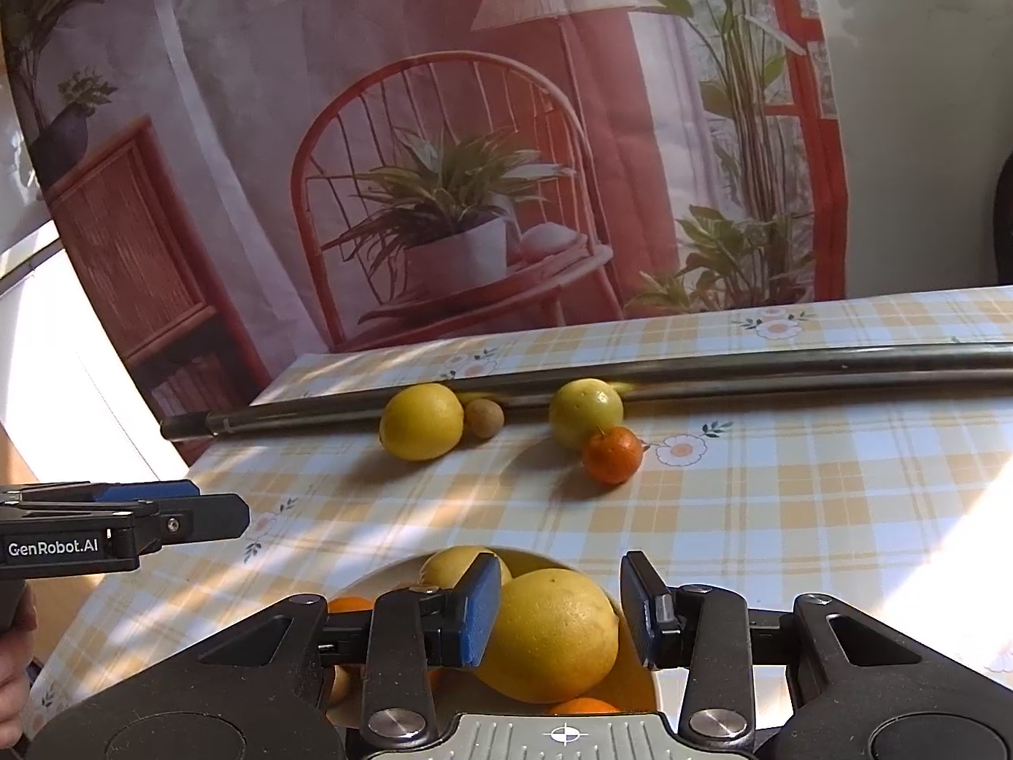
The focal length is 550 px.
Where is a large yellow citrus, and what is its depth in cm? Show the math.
Location: (585, 408)
Opposite edges: (551, 430), (615, 390)
Size in the image = sqrt((615 - 551)**2 + (430 - 390)**2) = 75 px
Actual size ~ 4.8 cm
Distance from the camera = focal length * actual size / size in the image = 550 * 4.8 / 75 = 35.2 cm
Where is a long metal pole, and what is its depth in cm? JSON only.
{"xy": [902, 365], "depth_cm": 30.2}
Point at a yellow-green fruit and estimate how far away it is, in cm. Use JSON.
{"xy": [553, 642], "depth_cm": 19.2}
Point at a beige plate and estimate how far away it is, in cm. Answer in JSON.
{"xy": [630, 688], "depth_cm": 19.5}
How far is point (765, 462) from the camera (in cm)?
30.3
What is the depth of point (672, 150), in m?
0.723
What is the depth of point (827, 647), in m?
0.071
